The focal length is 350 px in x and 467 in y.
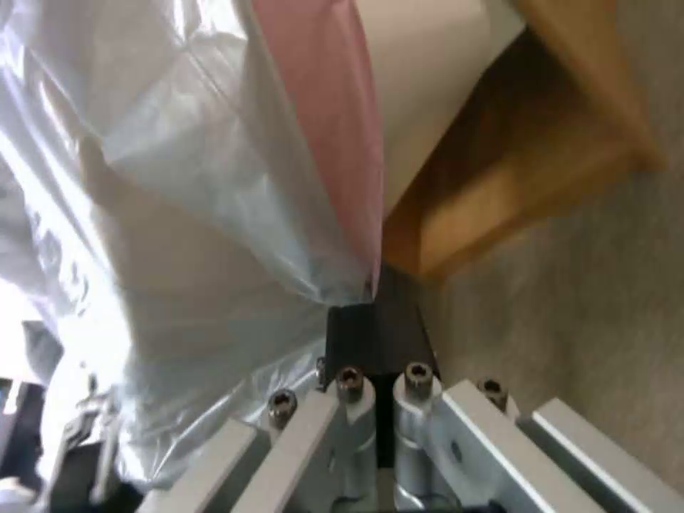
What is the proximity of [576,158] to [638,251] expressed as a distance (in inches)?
4.72

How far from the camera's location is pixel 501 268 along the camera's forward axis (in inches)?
24.31

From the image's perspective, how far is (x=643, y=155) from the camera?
17.69 inches

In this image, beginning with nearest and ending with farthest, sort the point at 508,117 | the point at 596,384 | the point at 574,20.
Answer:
the point at 574,20 < the point at 596,384 < the point at 508,117

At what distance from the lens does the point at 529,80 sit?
567 mm

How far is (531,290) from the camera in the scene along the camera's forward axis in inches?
22.16

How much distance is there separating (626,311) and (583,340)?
0.059 metres

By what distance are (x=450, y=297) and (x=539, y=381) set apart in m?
0.214

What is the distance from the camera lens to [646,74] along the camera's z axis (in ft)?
1.606

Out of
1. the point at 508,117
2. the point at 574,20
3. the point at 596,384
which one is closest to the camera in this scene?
the point at 574,20

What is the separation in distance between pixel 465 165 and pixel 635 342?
33.5 centimetres

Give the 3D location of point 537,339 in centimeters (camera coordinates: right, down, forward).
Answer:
(30.4, 9.6, 54.2)

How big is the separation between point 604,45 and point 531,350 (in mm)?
333

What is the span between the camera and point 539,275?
55.6 cm

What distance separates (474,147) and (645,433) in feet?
1.325

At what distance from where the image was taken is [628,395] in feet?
1.423

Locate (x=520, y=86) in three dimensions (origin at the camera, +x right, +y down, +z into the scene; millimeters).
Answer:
(297, -216, 580)

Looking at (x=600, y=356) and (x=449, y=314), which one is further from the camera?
(x=449, y=314)

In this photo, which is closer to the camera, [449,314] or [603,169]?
[603,169]

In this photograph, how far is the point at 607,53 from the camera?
17.11 inches

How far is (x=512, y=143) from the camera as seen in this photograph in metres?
0.574

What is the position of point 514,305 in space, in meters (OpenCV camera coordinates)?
(0.289, 0.060, 0.584)

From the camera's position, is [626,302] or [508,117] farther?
[508,117]
